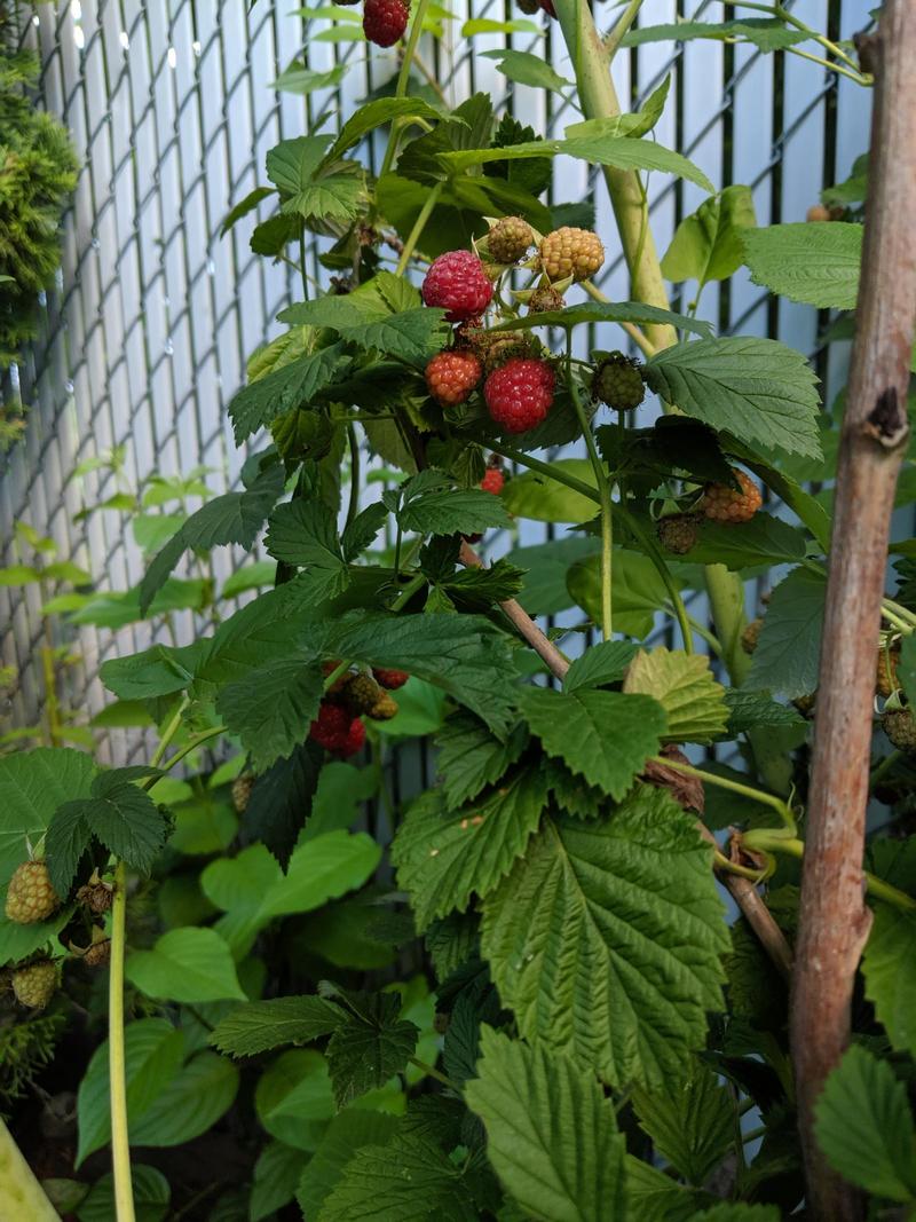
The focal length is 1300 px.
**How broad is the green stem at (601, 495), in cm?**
0.3 cm

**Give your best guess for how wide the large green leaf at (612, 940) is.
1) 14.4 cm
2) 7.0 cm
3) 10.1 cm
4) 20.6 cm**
2

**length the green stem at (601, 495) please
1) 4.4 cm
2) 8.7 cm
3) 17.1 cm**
2

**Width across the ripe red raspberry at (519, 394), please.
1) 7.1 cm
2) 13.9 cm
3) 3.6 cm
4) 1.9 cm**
4

